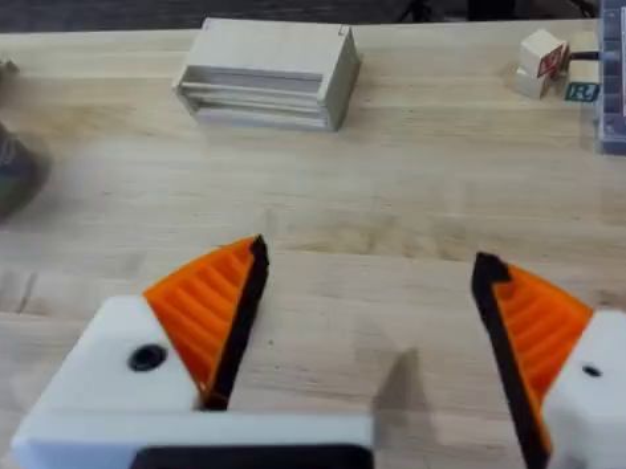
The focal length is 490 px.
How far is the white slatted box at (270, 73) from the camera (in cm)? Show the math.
Physical span ≈ 19.5 cm
Endpoints: (184, 67), (355, 79)
Span in the image = √((355 - 184)² + (79 - 67)²) = 171 px
Distance = focal length · physical span / span in the image = 490 · 19.5 / 171 = 55.9 cm
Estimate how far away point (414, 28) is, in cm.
59.8
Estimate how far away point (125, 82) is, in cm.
63.3
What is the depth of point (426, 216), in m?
0.48
